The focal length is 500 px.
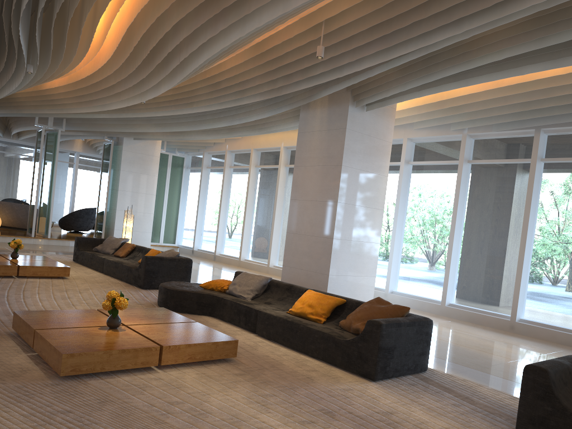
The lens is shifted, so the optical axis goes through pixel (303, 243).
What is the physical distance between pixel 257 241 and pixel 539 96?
344 inches

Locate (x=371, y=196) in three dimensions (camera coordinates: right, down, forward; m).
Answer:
(1.24, -0.85, 8.95)

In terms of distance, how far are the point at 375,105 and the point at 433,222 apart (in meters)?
2.93

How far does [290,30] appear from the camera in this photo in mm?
6725

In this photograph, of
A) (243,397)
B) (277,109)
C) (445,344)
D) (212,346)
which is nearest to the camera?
(243,397)

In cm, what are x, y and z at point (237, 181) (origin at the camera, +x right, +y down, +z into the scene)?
(-205, -192, 1539)

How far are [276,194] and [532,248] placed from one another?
7000 mm

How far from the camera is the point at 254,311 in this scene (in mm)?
6089

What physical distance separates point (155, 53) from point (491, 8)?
547 cm

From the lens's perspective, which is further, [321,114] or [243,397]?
[321,114]

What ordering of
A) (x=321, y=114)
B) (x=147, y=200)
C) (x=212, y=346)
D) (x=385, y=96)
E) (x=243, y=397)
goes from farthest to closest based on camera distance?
1. (x=147, y=200)
2. (x=321, y=114)
3. (x=385, y=96)
4. (x=212, y=346)
5. (x=243, y=397)

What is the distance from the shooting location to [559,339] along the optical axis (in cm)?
794

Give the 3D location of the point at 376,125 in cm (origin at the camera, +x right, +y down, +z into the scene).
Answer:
(132, -210, 885)

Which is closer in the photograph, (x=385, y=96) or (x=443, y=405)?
(x=443, y=405)

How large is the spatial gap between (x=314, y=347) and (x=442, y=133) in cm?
619

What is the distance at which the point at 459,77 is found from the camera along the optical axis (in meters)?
6.68

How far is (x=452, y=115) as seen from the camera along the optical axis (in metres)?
9.35

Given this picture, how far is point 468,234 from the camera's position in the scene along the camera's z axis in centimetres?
948

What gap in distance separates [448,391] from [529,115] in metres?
5.45

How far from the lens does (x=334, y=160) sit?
851 centimetres

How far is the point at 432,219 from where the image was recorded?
1009 cm

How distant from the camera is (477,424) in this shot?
12.6ft

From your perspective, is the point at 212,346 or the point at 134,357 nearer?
the point at 134,357
